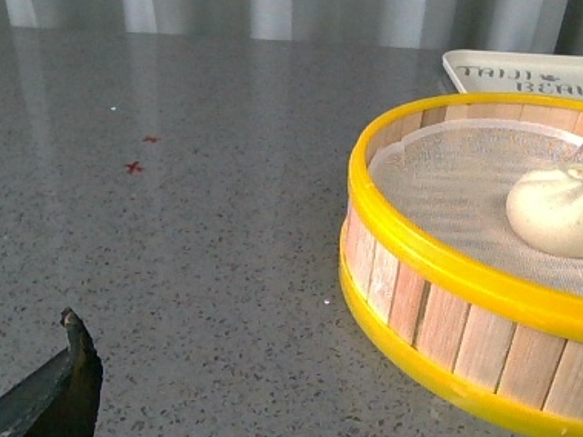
Question: yellow-rimmed wooden steamer basket visible?
Answer: yes

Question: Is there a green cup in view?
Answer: no

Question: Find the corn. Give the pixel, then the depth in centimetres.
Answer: I don't see the corn anywhere in the frame.

Question: Where in the image can you see the cream-white pleated bun?
Answer: column 568, row 210

